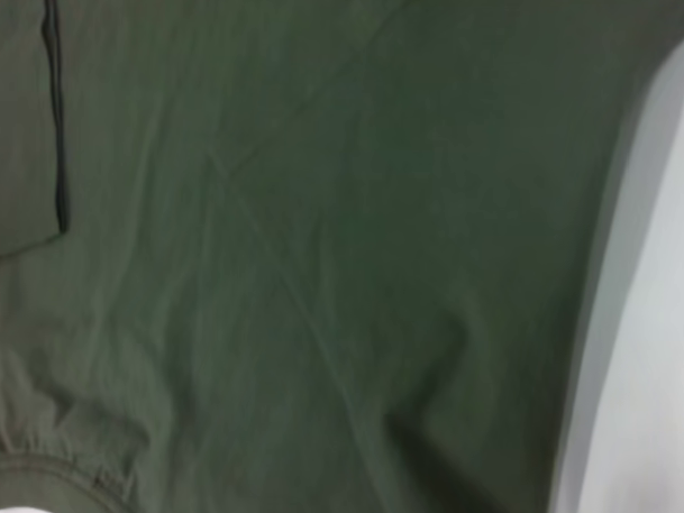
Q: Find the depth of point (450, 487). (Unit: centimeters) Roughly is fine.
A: Its depth is about 23 centimeters.
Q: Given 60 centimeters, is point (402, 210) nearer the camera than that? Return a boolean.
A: true
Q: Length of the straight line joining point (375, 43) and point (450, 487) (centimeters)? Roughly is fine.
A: Just about 17 centimeters.
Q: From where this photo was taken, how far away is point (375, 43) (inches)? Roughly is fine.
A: It's about 11 inches away.
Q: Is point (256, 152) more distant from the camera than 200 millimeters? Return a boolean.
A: true
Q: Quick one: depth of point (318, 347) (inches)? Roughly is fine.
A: The depth is 11 inches.
